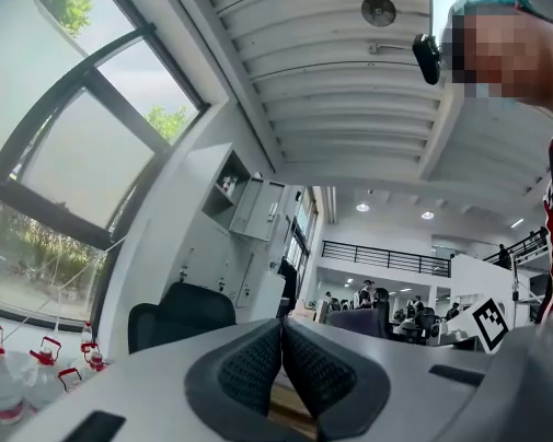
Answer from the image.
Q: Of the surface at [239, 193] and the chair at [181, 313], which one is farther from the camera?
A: surface at [239, 193]
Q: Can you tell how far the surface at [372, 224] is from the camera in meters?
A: 6.14
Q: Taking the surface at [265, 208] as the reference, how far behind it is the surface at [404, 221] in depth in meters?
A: 4.62
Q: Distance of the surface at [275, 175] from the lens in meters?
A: 2.57
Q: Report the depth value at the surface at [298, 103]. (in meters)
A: 1.68
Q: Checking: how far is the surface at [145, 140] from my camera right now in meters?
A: 1.09
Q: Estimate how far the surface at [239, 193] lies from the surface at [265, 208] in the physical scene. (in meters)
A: 0.24
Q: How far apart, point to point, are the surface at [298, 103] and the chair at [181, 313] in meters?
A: 2.14
